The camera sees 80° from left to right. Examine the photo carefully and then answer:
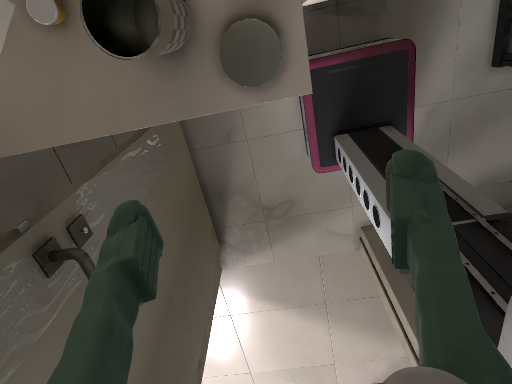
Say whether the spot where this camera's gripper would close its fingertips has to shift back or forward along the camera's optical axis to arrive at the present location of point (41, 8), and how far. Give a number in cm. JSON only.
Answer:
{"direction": "forward", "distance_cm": 26.1}

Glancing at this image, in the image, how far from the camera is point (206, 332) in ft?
4.392

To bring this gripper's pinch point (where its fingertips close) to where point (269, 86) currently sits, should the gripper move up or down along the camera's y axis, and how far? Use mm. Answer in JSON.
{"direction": "up", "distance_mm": 162}

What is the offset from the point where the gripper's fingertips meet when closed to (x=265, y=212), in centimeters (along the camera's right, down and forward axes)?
(4.5, 10.1, 144.4)

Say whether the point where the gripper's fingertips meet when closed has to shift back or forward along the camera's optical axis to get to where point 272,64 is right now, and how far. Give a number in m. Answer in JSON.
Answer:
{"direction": "forward", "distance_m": 0.290}

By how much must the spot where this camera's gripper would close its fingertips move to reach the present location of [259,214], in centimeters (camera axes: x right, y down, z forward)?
(1.4, 11.2, 145.1)

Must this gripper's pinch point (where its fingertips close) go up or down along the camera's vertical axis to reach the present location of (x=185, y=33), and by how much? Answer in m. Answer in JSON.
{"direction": "up", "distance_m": 0.213}

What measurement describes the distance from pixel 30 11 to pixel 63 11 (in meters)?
0.038

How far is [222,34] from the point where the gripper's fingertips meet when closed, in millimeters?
369

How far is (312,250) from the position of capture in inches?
66.31

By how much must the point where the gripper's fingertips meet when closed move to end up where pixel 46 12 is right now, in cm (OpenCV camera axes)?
(-27.7, -23.9, 26.3)

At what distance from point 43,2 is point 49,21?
0.021 meters

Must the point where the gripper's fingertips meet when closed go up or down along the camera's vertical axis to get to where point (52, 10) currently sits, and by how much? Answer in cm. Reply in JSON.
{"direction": "up", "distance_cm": 24.1}

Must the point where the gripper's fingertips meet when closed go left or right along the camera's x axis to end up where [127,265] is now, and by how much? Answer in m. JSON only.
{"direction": "left", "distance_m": 0.048}

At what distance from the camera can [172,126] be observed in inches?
49.83

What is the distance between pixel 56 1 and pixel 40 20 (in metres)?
0.033

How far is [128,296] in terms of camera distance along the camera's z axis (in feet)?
0.334

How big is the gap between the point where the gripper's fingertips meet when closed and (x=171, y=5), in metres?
0.305

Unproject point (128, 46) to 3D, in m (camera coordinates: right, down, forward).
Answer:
(-0.153, -0.175, 0.368)

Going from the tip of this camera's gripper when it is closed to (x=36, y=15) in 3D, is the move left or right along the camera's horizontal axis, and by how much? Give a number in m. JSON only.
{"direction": "left", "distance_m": 0.291}
